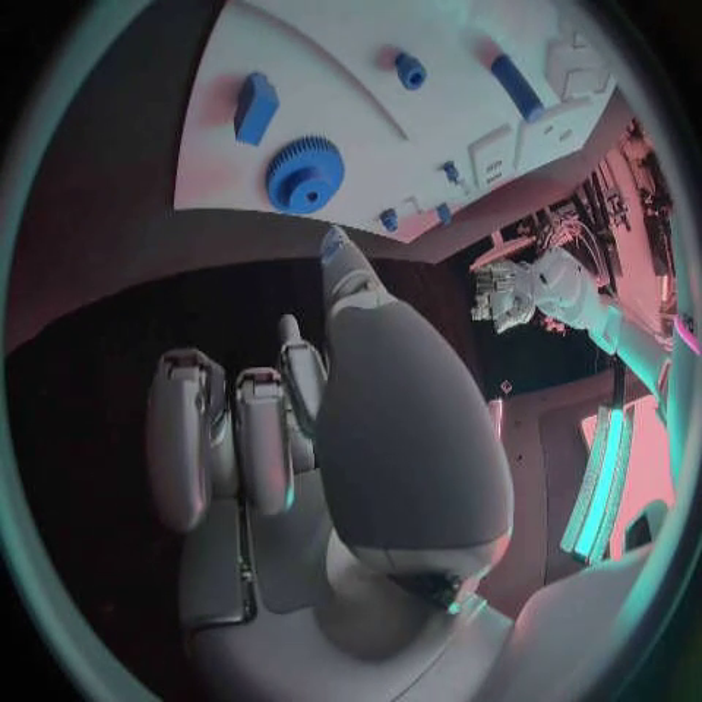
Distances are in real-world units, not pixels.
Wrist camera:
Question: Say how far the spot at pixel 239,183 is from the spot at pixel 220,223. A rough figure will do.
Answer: I'd say 5 centimeters.

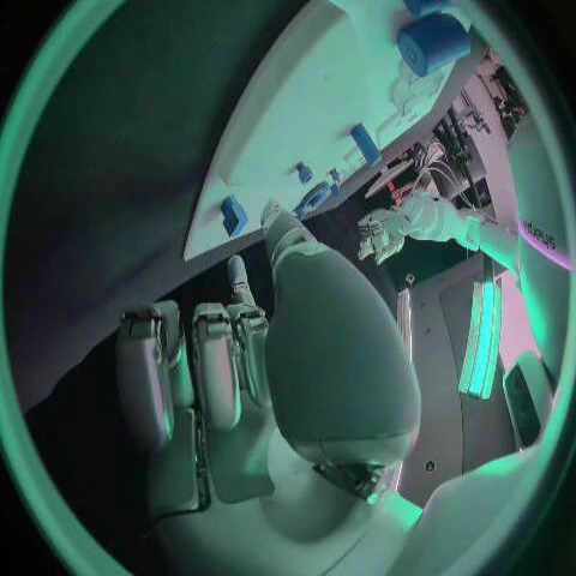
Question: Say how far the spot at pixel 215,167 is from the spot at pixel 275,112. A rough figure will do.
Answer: I'd say 5 centimeters.

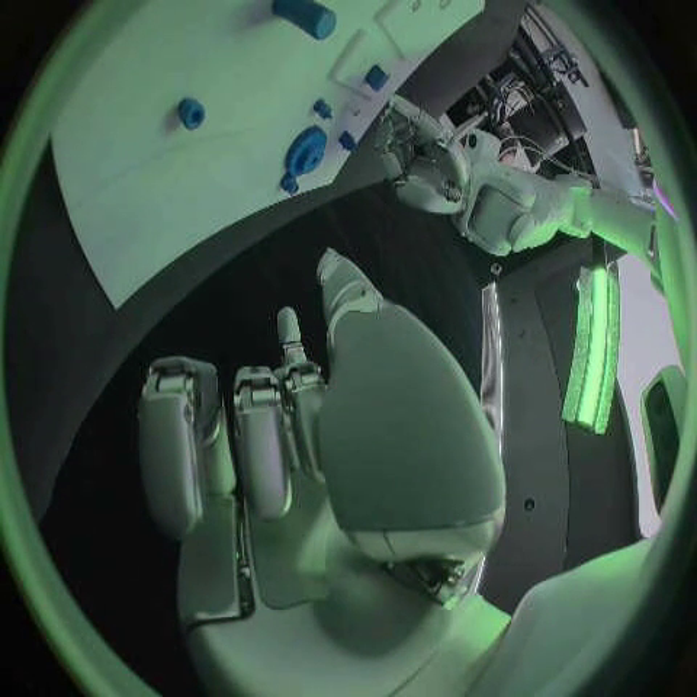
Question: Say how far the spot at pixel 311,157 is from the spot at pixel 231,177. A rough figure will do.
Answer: I'd say 10 centimeters.

